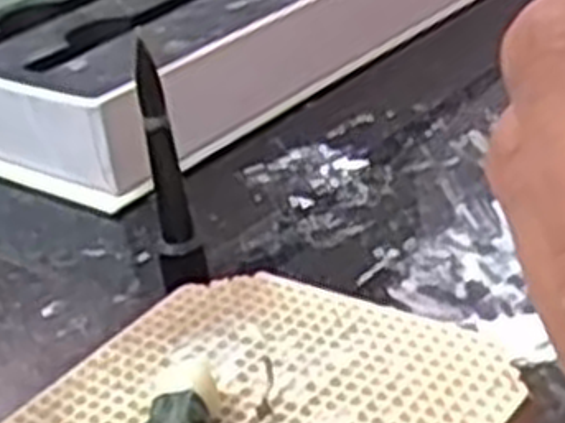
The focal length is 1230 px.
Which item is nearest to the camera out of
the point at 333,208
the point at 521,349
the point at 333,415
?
the point at 333,415

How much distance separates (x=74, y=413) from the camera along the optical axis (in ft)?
0.609

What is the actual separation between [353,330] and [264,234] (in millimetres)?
57

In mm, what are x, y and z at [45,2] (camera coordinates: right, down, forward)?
(-64, -57, 333)

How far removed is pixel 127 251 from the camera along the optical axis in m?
0.252

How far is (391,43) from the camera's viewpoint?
0.332 metres

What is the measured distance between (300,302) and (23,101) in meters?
0.093

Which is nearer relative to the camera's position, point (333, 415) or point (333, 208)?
point (333, 415)

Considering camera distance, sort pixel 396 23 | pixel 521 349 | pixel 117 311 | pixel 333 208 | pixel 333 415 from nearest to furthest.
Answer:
pixel 333 415 < pixel 521 349 < pixel 117 311 < pixel 333 208 < pixel 396 23

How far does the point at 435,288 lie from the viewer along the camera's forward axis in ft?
0.738

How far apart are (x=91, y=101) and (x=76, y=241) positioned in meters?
0.029

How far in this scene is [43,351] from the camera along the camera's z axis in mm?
224

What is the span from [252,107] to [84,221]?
0.174 feet

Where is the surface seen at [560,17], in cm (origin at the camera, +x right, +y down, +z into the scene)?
(3.1, -2.2, 13.7)

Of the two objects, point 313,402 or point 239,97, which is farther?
point 239,97

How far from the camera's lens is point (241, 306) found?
207 mm

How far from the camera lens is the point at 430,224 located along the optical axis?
24.7 cm

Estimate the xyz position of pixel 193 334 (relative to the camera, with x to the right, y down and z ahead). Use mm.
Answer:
(-14, 20, 202)

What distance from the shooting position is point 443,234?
24.2cm

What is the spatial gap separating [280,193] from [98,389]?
0.087 metres

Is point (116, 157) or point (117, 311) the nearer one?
point (117, 311)

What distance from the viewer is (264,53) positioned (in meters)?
0.295
